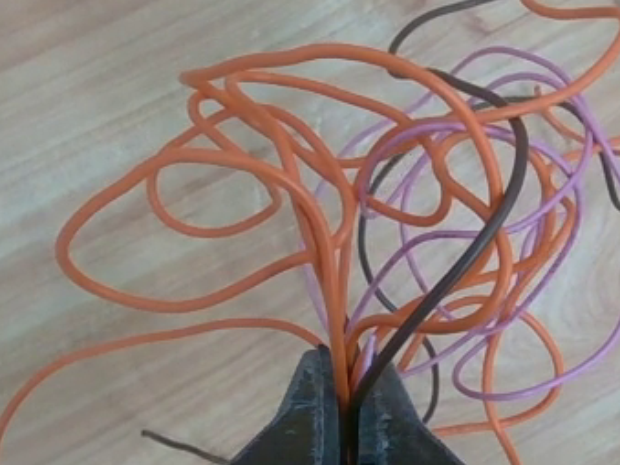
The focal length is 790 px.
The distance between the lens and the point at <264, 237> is 22.7 centimetres.
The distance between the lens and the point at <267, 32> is 22.5 centimetres.
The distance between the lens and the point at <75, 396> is 22.1 centimetres.
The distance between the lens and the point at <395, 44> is 23.1 centimetres.
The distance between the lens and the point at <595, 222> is 24.4 centimetres.
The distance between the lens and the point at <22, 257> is 21.7 centimetres.
